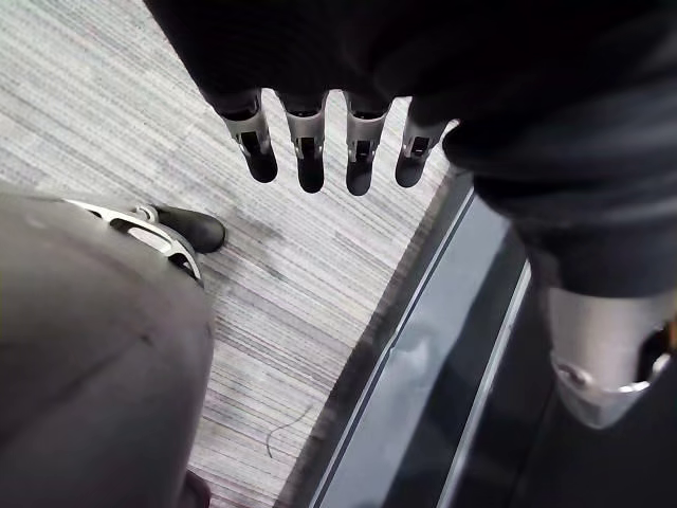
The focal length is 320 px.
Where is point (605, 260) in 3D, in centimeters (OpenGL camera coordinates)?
(5.4, 0.1, -6.8)

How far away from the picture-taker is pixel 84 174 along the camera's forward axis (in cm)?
49.1

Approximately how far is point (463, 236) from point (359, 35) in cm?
54.2

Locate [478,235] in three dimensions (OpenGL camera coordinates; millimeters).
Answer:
(232, 50, -575)

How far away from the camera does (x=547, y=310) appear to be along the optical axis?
8.9cm

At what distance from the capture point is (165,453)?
0.492 feet

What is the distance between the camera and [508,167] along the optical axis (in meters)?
0.065

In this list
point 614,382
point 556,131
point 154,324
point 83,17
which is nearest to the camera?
point 556,131

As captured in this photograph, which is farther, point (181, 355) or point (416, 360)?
point (416, 360)

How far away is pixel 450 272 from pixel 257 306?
33.9cm

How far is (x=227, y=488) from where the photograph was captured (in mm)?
536

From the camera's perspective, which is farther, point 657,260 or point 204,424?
point 204,424

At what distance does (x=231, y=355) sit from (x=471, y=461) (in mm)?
431

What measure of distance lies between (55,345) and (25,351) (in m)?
0.012

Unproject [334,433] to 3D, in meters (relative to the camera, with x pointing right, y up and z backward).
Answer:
(-0.021, -0.262, -0.498)

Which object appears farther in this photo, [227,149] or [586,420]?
[227,149]

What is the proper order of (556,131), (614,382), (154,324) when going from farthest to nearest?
1. (154,324)
2. (614,382)
3. (556,131)

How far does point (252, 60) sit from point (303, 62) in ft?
0.040

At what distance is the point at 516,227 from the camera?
0.078m

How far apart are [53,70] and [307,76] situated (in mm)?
642

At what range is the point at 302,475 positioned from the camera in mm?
571

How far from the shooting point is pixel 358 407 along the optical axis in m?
0.477

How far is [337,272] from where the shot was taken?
24.21 inches
